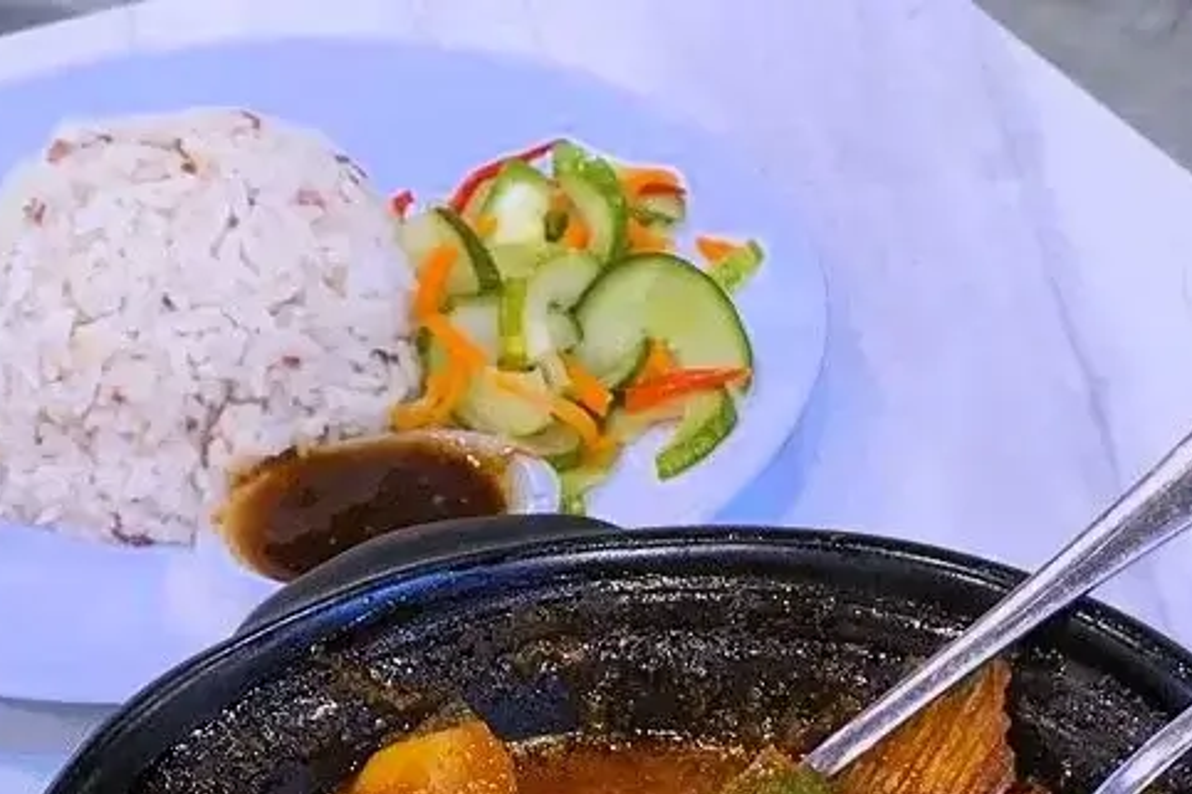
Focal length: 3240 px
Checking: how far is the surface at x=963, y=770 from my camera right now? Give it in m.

0.559

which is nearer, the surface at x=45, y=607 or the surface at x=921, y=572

surface at x=921, y=572

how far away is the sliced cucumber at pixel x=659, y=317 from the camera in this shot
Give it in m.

0.829

